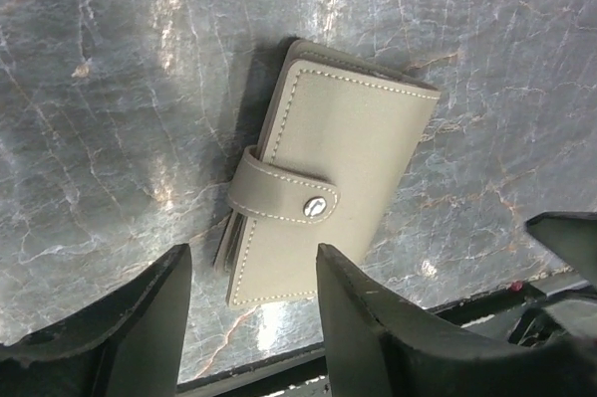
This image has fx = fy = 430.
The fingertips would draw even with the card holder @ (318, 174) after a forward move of 3.3 centimeters.
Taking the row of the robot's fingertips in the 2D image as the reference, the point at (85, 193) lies above it.
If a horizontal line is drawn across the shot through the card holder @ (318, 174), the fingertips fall below it.
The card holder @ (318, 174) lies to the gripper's right.
